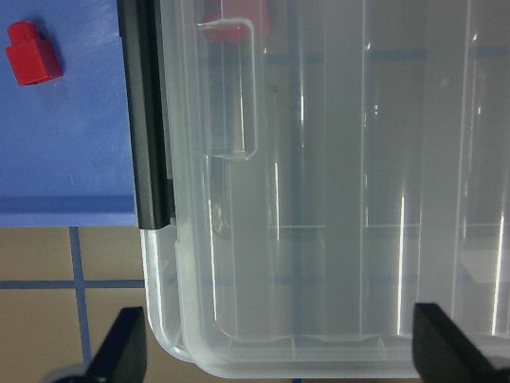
Prompt: Distance the end effector must still advance to come level with the red block at (x=32, y=56), in cm?
Response: Projected onto the approach axis, the distance from the fingertips to the red block at (x=32, y=56) comes to 25.8 centimetres.

Prompt: is the gripper right of the red block at (x=32, y=56)
Response: Yes.

Prompt: How far is the red block at (x=32, y=56) from the tool's pointing line, up or down, in the wrist camera image, in cm?
Response: Seen from the wrist camera, the red block at (x=32, y=56) sits off the gripper axis vertically, at 12.2 centimetres up.

